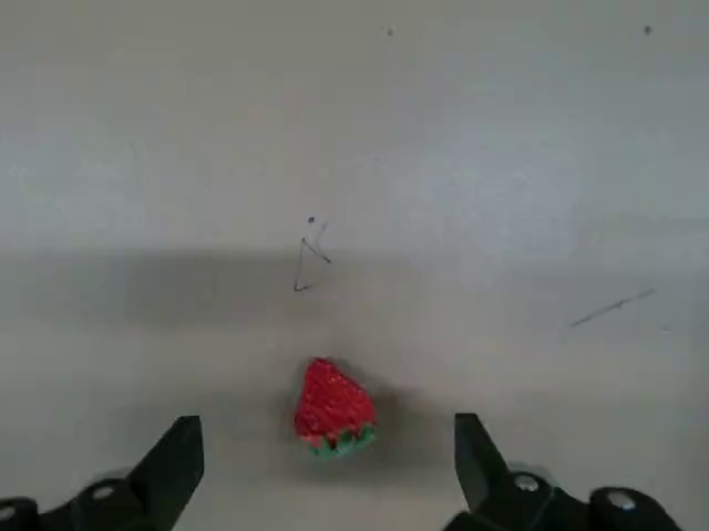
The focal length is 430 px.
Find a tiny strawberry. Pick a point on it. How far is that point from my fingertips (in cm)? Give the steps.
Where the fingertips would meet: pixel (332, 417), depth: about 15.6 cm
Tiny strawberry: pixel (332, 408), depth: about 16.2 cm
Ahead = object depth - fingertip depth = 16.2 - 15.6 = 0.6 cm
Right of the fingertips: about 0.0 cm
Down from the fingertips: about -0.1 cm
Distance = sqrt(ahead^2 + right^2 + down^2) = sqrt(0.6^2 + 0.0^2 + (-0.1)^2) = 0.6 cm
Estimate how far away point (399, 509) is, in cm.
18.5
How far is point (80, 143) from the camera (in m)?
0.18
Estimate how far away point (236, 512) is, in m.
0.18
